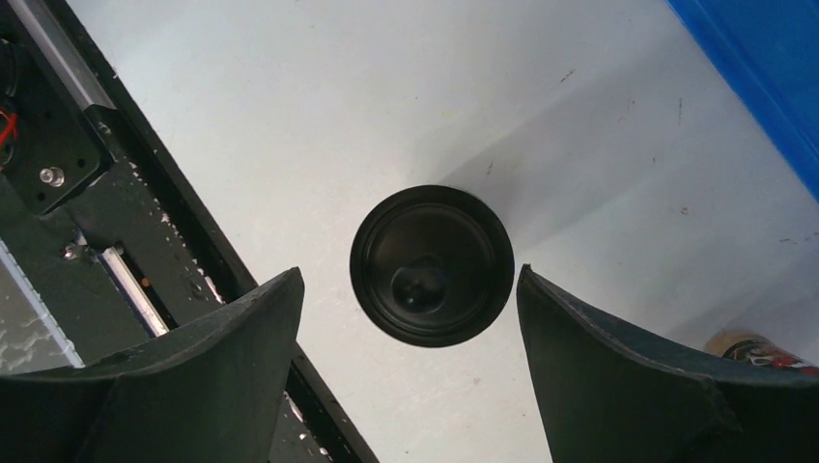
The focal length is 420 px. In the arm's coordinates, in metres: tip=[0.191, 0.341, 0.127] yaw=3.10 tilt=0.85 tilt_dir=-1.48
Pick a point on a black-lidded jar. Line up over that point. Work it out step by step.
Black-lidded jar: at (431, 265)
Where the gripper would land: (408, 278)
Offset right in the picture ~ 0.009 m
Offset up in the picture ~ 0.006 m
Picture right, in the arm's axes = (cos(yaw), sin(yaw)) = (cos(3.10), sin(3.10)) = (-0.999, 0.042)
Picture up, in the arm's axes = (-sin(yaw), cos(yaw)) = (-0.042, -0.999)
Move = offset right * picture right + offset up * picture up = 0.009 * (-0.999, 0.042) + 0.006 * (-0.042, -0.999) = (-0.009, -0.006) m
Target = tip + move = (0.191, 0.341) + (-0.009, -0.006) = (0.182, 0.335) m
Distance to move = sqrt((-0.009)**2 + (-0.006)**2) = 0.011 m
Lined up before moving (within 0.02 m)? 0.011 < 0.02, so yes
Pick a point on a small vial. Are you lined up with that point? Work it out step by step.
Small vial: at (746, 343)
Where the gripper would land: (408, 278)
Offset right in the picture ~ 0.173 m
Offset up in the picture ~ -0.048 m
Picture right, in the arm's axes = (cos(yaw), sin(yaw)) = (cos(3.10), sin(3.10)) = (-0.999, 0.042)
Picture up, in the arm's axes = (-sin(yaw), cos(yaw)) = (-0.042, -0.999)
Move = offset right * picture right + offset up * picture up = 0.173 * (-0.999, 0.042) + (-0.048) * (-0.042, -0.999) = (-0.171, 0.055) m
Target = tip + move = (0.191, 0.341) + (-0.171, 0.055) = (0.020, 0.396) m
Distance to move = sqrt((-0.171)**2 + 0.055**2) = 0.180 m
Lined up (within 0.02 m)? 0.180 >= 0.02, so no
